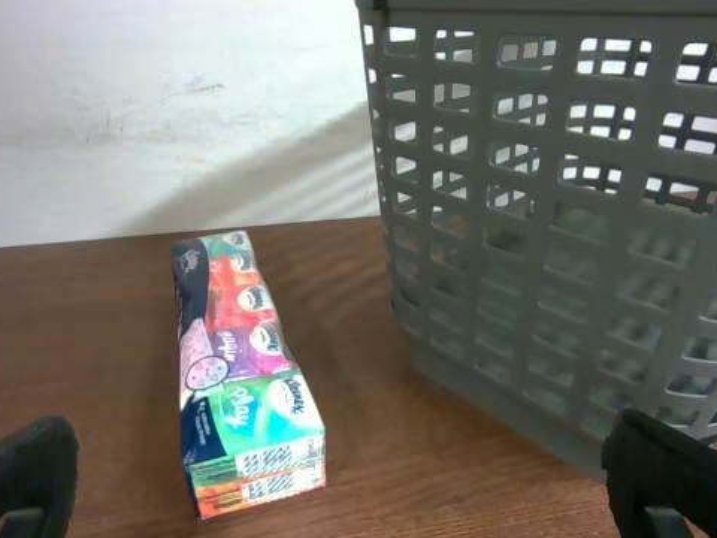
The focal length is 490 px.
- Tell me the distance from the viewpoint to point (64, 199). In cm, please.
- 55.9 centimetres
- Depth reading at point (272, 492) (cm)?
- 27.2 centimetres
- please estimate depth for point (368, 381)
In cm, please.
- 36.9 centimetres
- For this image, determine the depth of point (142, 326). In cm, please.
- 43.5 centimetres
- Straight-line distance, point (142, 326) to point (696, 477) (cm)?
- 43.8 centimetres
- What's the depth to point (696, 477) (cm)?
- 7.1 centimetres
